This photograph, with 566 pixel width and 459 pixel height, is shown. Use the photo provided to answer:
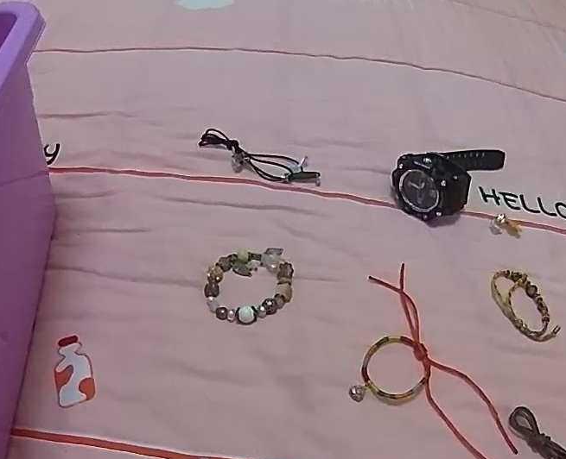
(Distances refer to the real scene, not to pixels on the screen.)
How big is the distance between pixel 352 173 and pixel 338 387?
215mm

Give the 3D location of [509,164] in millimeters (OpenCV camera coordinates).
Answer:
(234, -76, 516)

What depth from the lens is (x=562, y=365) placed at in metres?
0.360

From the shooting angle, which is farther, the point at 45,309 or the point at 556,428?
the point at 45,309

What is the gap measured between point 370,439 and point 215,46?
0.494 meters

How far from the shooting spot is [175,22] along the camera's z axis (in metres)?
0.667

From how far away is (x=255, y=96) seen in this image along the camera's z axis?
0.554m

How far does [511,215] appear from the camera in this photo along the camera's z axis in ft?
1.525

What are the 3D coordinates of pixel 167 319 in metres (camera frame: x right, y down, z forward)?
(-0.081, 0.063, 0.362)

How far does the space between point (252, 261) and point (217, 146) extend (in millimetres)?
142

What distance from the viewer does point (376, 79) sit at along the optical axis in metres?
0.595

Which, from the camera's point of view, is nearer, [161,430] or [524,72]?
[161,430]

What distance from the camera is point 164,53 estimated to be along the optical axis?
2.004 ft

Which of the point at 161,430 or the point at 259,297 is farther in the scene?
the point at 259,297

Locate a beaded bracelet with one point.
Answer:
(249,287)

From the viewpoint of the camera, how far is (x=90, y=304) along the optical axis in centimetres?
36.6

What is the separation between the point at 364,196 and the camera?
464 millimetres

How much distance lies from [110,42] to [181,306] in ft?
1.378
